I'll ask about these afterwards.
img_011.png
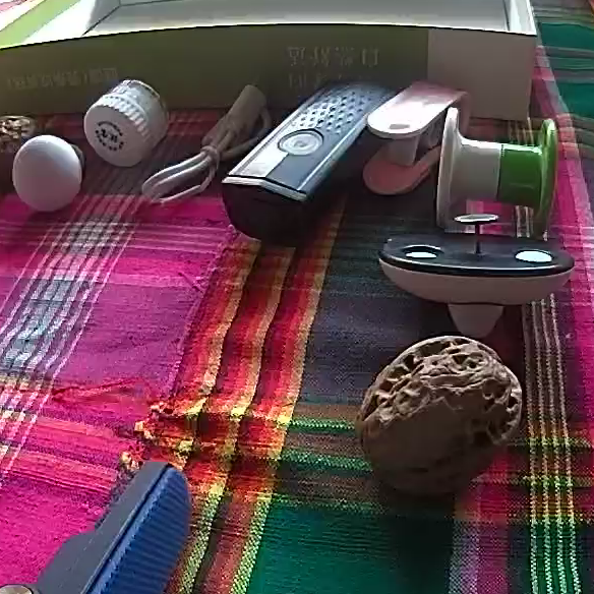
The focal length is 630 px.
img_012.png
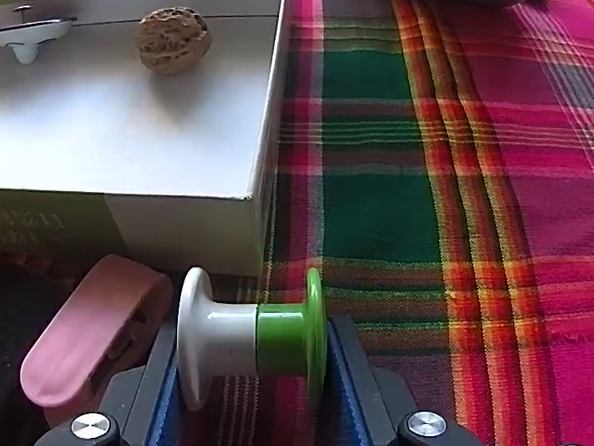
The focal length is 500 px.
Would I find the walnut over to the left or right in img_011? Right.
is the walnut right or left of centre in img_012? Left.
